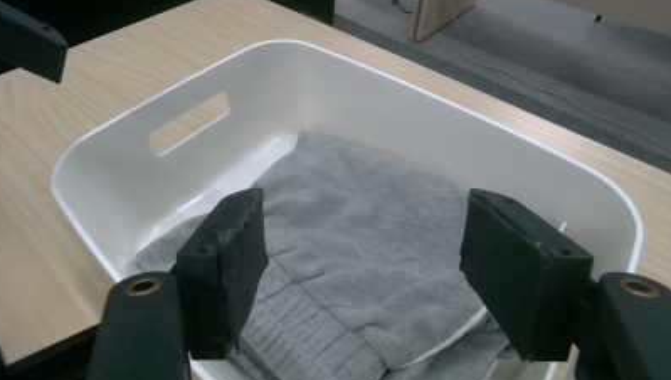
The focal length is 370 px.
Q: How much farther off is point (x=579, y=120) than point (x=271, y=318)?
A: about 124.6 centimetres
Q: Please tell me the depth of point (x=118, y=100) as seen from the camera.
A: about 39.1 centimetres
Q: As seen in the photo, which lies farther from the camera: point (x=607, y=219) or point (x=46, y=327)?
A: point (x=46, y=327)
